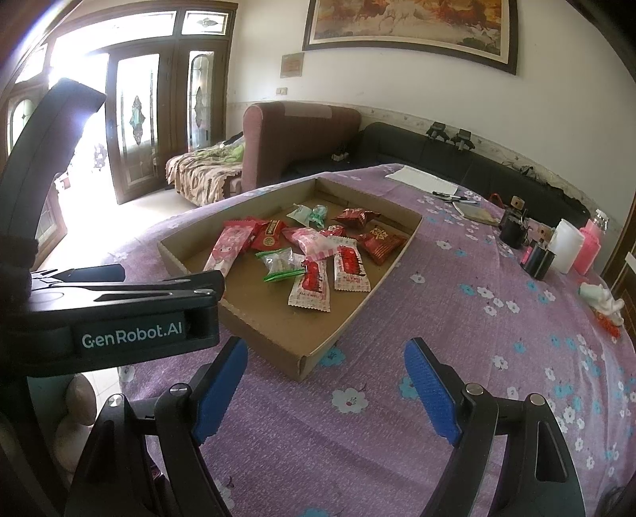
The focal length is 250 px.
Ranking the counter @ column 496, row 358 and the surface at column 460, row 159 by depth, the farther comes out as the surface at column 460, row 159.
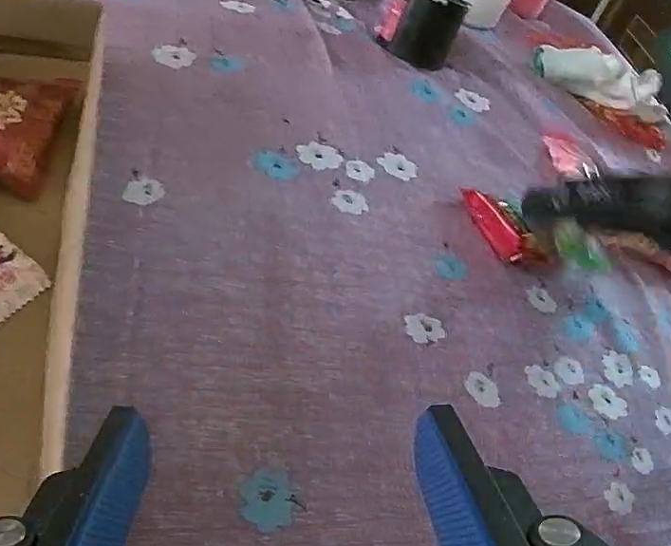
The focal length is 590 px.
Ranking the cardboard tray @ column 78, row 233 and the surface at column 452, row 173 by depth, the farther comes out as the surface at column 452, row 173.
